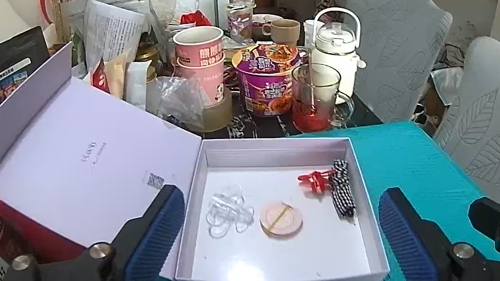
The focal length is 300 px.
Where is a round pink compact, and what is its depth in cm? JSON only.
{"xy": [281, 218], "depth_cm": 36.9}
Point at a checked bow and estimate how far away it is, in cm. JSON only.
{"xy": [342, 186], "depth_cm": 40.0}
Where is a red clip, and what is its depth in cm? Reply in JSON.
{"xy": [314, 181], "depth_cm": 40.9}
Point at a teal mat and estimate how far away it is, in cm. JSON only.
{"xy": [402, 163], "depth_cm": 46.5}
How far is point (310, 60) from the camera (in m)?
0.563
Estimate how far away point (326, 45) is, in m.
0.566
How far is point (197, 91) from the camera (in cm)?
48.4
